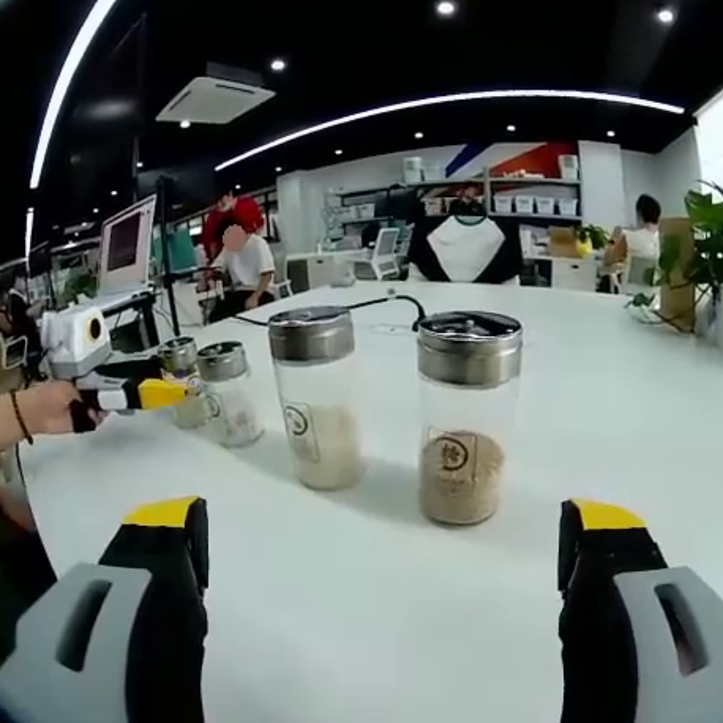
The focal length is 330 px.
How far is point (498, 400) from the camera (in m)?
0.152
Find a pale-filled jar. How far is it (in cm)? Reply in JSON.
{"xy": [223, 367], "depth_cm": 24.9}
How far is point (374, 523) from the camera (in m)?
0.191
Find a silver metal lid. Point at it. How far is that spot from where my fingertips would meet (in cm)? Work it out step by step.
Where the fingertips would meet: at (411, 490), depth: about 12.8 cm
Silver metal lid: at (469, 348), depth: about 14.2 cm
Forward = object depth - fingertip depth = 14.2 - 12.8 = 1.4 cm
Right of the fingertips: about 2.6 cm
Down from the fingertips: about -5.8 cm
Total distance = sqrt(forward^2 + right^2 + down^2) = sqrt(1.4^2 + 2.6^2 + (-5.8)^2) = 6.5 cm
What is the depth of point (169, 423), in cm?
31.1
